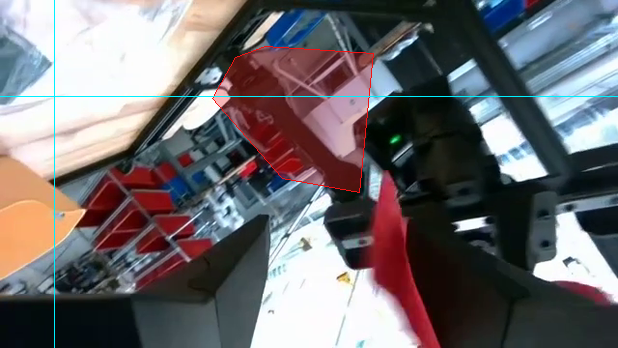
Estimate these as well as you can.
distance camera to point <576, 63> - 350 cm
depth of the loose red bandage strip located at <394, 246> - 11 cm
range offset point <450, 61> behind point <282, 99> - 337 cm
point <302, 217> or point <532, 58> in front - point <532, 58>
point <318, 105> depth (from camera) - 500 cm
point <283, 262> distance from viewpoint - 544 cm
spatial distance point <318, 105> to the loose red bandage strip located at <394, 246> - 503 cm
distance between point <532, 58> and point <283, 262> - 464 cm
